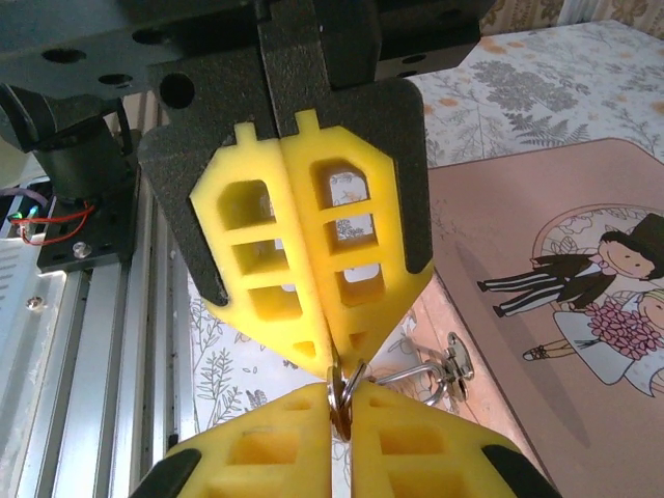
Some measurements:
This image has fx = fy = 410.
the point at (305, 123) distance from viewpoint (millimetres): 71
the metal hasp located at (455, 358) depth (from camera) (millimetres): 182
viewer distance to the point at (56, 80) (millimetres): 78
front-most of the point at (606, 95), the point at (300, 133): point at (300, 133)
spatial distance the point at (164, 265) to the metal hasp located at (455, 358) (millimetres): 248
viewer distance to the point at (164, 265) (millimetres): 331
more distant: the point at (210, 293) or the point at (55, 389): point at (55, 389)
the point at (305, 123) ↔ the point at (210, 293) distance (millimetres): 41
